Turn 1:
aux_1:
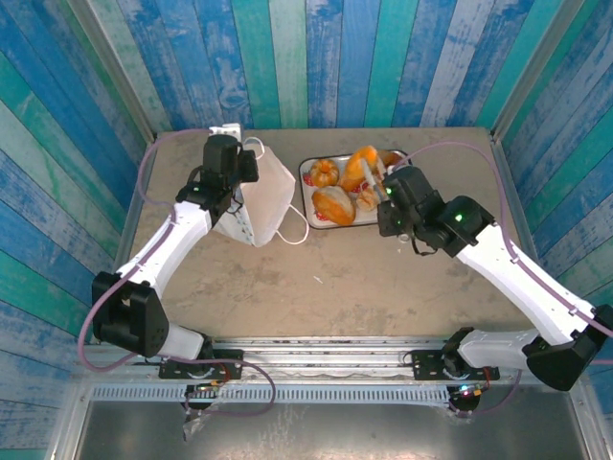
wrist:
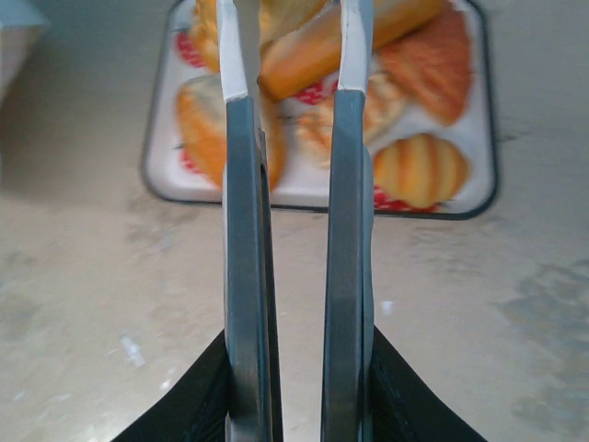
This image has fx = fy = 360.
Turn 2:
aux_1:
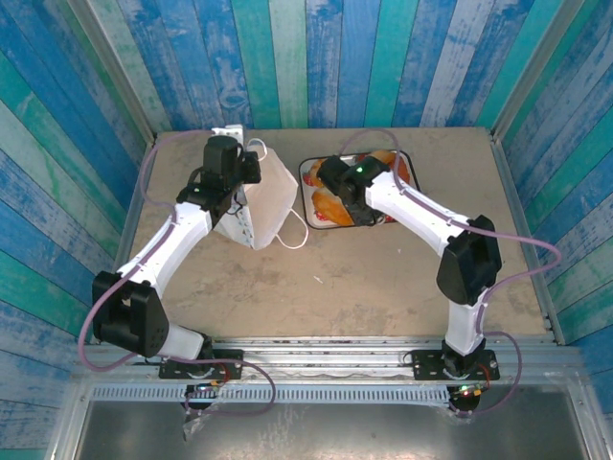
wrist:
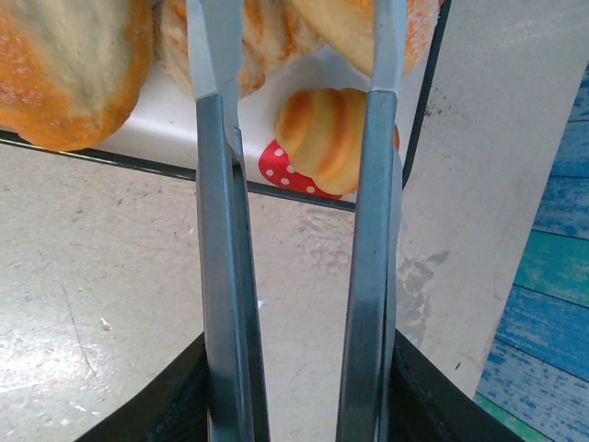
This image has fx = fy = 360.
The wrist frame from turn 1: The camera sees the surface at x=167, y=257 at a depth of 0.36 meters.
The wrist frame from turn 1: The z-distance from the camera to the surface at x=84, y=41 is 0.43 meters.
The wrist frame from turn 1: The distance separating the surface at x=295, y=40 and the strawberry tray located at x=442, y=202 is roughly 0.21 meters.
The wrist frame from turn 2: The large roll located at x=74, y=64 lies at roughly 0.14 meters from the camera.
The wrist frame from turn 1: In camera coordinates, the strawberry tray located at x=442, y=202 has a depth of 0.35 meters.
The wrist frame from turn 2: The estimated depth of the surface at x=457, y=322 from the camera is 0.40 meters.
